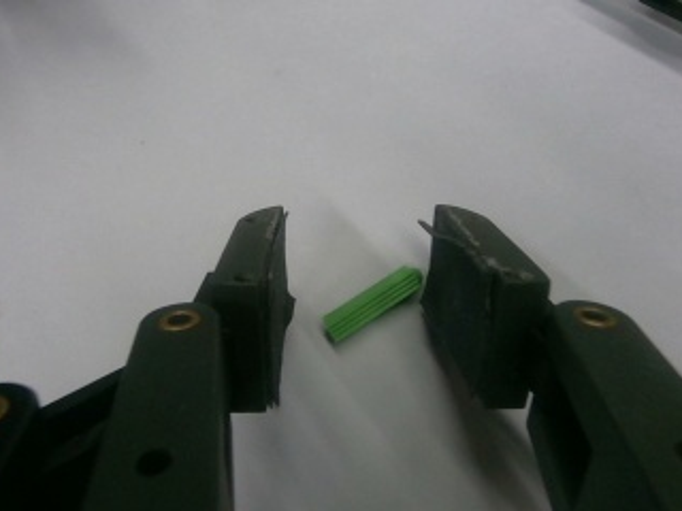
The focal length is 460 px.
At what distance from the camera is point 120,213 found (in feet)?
0.453

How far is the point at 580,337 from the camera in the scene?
68 millimetres

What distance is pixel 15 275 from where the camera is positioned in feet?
0.442

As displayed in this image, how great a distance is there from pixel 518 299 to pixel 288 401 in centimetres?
5.6

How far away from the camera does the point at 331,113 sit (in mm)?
140

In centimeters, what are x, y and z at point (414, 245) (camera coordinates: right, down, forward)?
(1.8, -0.2, 11.6)

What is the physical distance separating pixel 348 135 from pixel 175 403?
98 millimetres

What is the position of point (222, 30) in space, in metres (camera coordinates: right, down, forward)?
(-0.043, -0.082, 0.167)

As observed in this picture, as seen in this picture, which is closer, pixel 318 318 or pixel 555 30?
pixel 318 318

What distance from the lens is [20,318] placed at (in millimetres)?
127

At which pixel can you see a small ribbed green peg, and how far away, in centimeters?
[371,305], 10.6 centimeters

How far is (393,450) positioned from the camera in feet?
0.314

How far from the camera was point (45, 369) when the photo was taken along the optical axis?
0.388 feet

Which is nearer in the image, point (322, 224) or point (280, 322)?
point (280, 322)

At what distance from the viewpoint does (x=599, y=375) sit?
6.1cm

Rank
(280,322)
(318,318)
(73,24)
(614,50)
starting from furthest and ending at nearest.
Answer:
(73,24) > (614,50) > (318,318) > (280,322)

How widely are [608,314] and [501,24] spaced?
0.108 m

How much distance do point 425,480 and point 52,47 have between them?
8.21 inches
